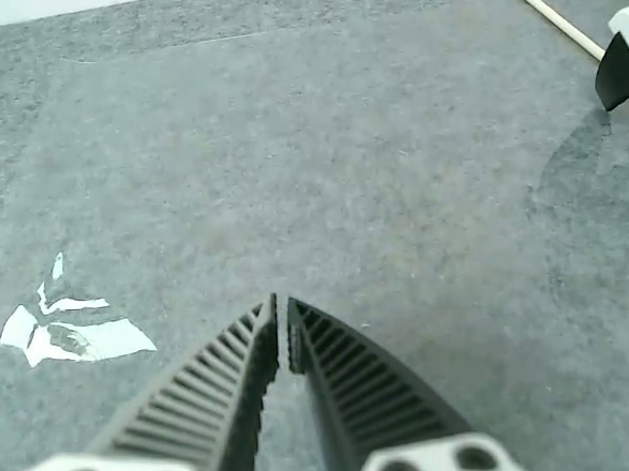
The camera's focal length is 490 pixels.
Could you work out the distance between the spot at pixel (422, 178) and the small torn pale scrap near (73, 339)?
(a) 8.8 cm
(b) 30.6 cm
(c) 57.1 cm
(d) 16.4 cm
(d) 16.4 cm
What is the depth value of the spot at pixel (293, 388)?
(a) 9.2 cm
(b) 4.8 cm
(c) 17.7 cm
(c) 17.7 cm
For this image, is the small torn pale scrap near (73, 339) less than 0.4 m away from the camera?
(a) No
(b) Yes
(b) Yes
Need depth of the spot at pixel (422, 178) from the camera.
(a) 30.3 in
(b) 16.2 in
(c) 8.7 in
(c) 8.7 in
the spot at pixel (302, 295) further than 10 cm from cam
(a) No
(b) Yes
(b) Yes
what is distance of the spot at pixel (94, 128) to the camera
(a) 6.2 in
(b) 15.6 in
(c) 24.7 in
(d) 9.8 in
(d) 9.8 in
